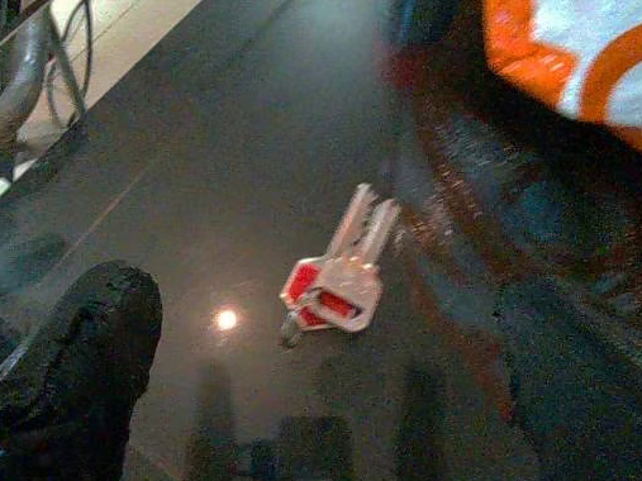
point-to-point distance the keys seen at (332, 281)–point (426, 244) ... 4.3 centimetres
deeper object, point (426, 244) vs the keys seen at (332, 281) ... point (426, 244)
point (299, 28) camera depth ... 23.6 centimetres
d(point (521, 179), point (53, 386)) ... 16.3 centimetres
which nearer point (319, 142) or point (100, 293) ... point (100, 293)
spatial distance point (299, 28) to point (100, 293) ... 19.0 centimetres
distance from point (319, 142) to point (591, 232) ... 10.2 centimetres
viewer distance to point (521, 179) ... 18.2 centimetres
